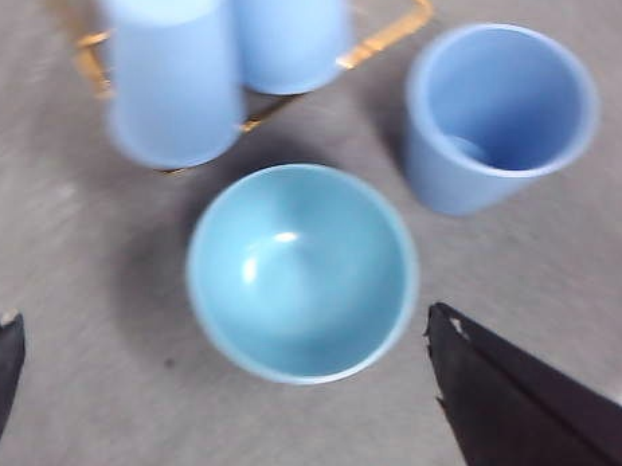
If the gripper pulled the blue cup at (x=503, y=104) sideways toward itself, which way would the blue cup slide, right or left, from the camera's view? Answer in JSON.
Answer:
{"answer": "left"}
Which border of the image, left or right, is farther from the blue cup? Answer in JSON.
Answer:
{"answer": "left"}
